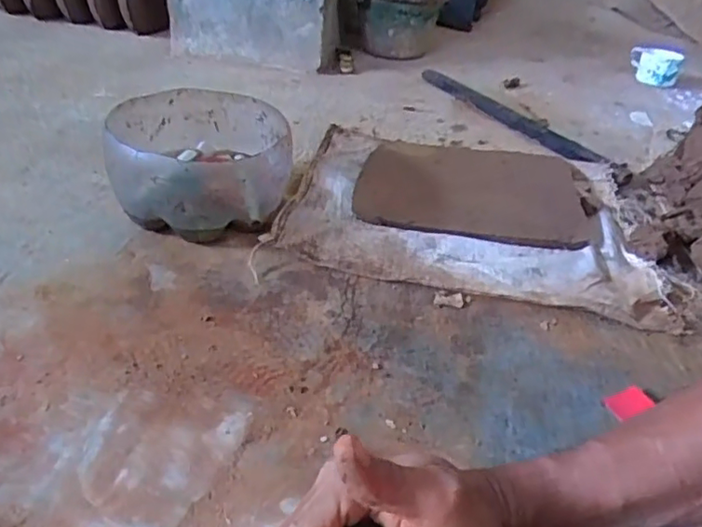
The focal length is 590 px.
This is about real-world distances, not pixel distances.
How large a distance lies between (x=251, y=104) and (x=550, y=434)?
0.59m

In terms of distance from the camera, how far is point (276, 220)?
803 millimetres

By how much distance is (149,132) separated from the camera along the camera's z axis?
2.831ft

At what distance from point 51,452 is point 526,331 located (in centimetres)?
50.2

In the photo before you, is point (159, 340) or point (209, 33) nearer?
point (159, 340)

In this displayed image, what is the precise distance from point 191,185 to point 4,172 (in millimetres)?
369

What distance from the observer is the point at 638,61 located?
57.78 inches

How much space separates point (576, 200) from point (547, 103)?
444 millimetres

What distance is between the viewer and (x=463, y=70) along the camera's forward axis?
1336 millimetres

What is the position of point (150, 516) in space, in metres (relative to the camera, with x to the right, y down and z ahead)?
(-0.159, 0.201, 0.470)

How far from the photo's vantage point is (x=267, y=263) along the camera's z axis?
73.3cm

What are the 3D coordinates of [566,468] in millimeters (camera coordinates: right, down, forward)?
(118, 113, 325)

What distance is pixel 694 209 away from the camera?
0.89 meters

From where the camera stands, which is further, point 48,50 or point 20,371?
point 48,50

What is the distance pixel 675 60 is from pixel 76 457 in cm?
152.0

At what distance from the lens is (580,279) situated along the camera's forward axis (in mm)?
762

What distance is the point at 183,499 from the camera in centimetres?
48.4

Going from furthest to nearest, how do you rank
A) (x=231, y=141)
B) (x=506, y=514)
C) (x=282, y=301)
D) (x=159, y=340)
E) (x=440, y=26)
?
1. (x=440, y=26)
2. (x=231, y=141)
3. (x=282, y=301)
4. (x=159, y=340)
5. (x=506, y=514)

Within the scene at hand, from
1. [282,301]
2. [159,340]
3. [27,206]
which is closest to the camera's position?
[159,340]

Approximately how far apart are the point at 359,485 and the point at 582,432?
0.39 metres

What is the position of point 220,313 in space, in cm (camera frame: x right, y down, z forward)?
(-14.6, 5.6, 66.2)

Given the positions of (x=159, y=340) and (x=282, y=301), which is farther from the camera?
(x=282, y=301)

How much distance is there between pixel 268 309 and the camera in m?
0.68
